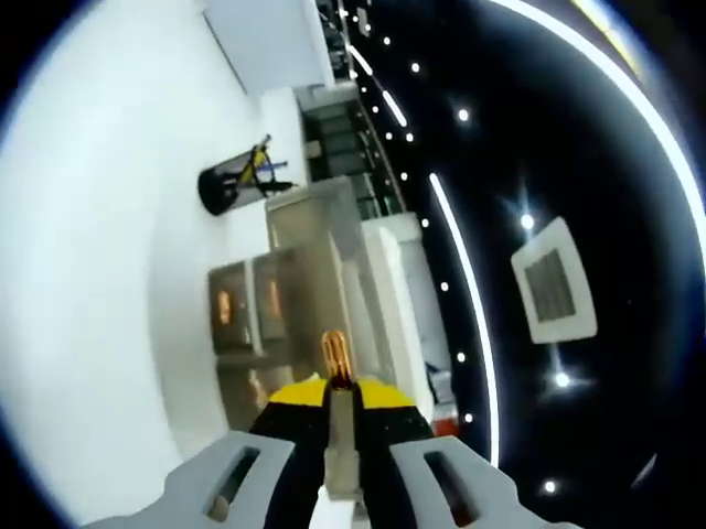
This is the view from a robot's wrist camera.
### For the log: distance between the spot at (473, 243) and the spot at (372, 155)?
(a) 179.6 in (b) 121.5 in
(b)

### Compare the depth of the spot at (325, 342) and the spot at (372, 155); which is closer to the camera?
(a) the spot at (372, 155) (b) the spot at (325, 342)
(b)

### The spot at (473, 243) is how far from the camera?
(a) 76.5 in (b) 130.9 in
(b)

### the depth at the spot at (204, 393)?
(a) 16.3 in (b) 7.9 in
(b)

